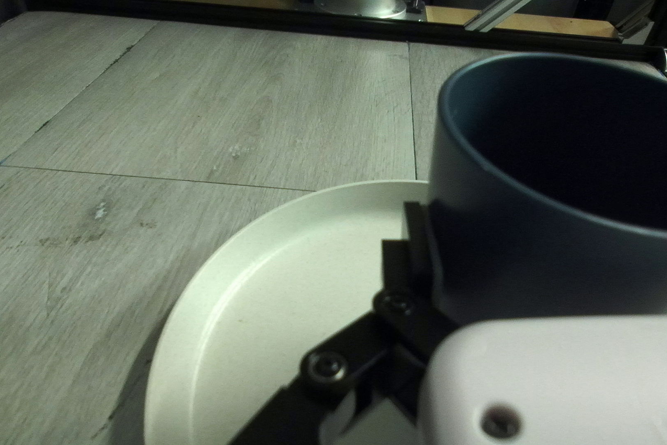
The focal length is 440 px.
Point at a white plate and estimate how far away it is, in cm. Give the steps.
Pixel: (285, 284)
Edges: (144, 419), (398, 180)
Apparent size = sqrt((398 - 144)**2 + (419 - 180)**2) = 349 px
Real size ~ 19.5 cm
Depth = focal length * real size / apparent size = 440 * 19.5 / 349 = 24.6 cm
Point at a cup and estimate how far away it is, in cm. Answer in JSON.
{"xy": [598, 200], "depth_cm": 15.9}
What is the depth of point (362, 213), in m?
0.297
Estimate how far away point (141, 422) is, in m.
0.198
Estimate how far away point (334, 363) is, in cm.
9.5
